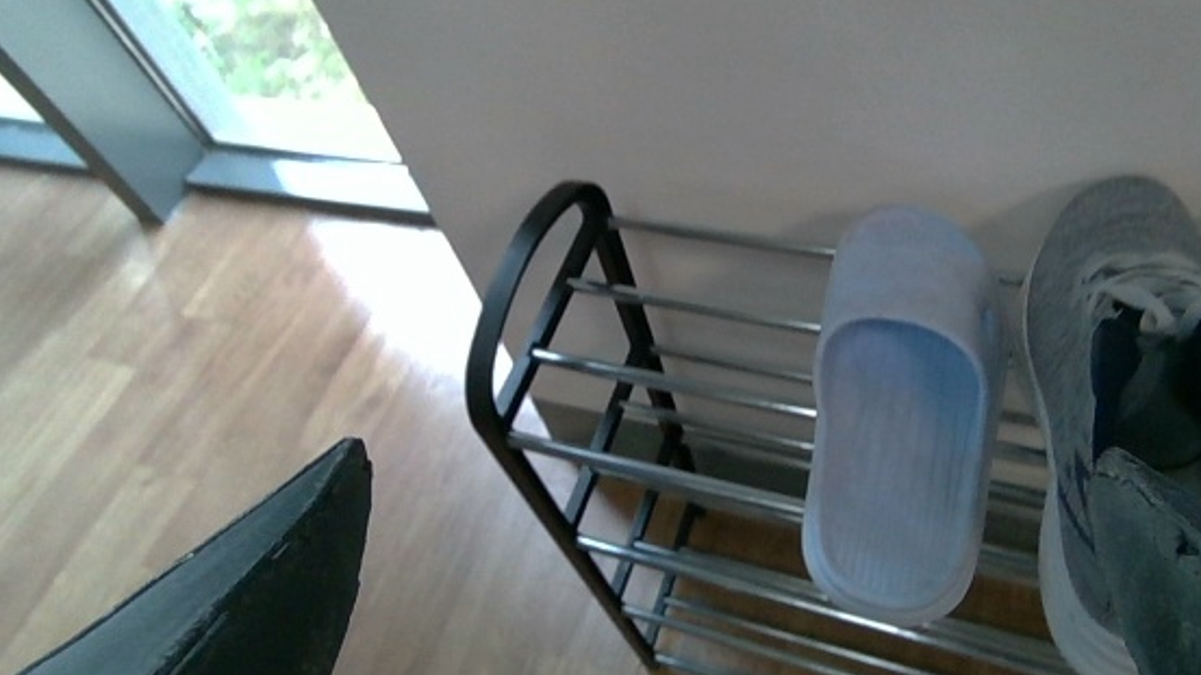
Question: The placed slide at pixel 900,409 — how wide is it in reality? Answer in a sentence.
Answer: The breadth of the placed slide at pixel 900,409 is about 9.0 cm.

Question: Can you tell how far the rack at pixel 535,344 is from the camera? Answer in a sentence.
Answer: The camera's distance to the rack at pixel 535,344 comes out to 53.6 cm.

